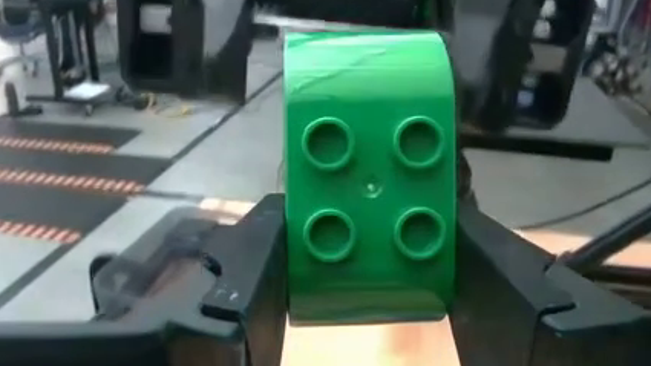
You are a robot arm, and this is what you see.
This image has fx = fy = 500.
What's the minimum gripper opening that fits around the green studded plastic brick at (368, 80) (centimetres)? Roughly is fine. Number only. 3
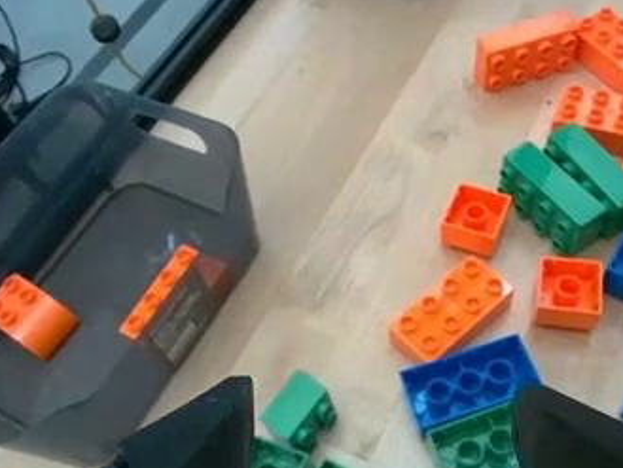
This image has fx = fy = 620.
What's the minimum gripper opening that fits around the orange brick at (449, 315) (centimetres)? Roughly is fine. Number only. 3
